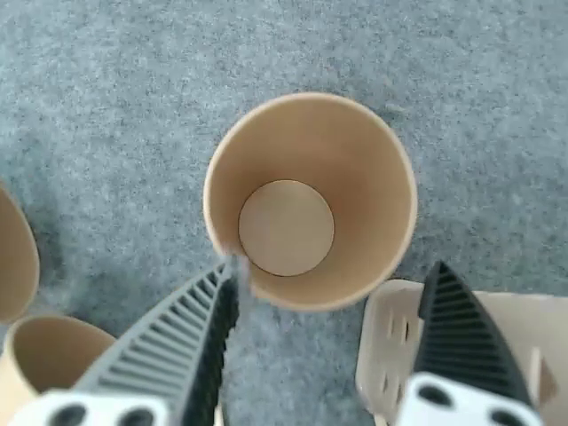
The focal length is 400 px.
the upright paper cup located at (x=311, y=200) range from camera (m) = 0.222
point (x=492, y=71) z distance from camera (m) = 0.240
point (x=472, y=108) depth value (m) = 0.238
point (x=472, y=108) distance from the upright paper cup located at (x=311, y=200) (m) = 0.112
point (x=358, y=95) distance to camera (m) = 0.236
d(point (x=305, y=379), point (x=492, y=71)) (m) = 0.206
